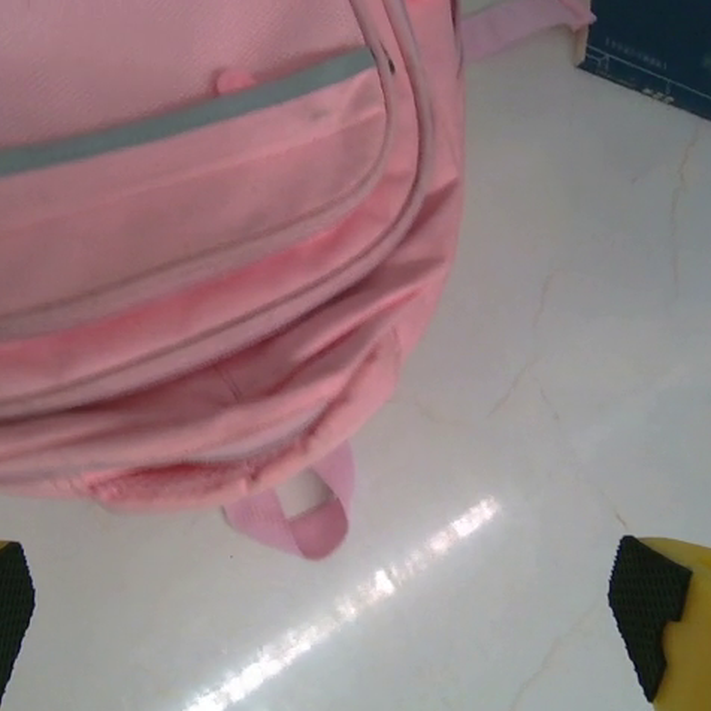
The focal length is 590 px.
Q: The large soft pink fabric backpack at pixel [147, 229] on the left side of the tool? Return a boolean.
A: True
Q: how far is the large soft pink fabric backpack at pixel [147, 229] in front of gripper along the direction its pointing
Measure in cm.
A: Estimated 13.4 centimeters.
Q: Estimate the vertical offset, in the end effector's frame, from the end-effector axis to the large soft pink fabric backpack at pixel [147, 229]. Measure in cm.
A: Shift 2.2 centimeters up.
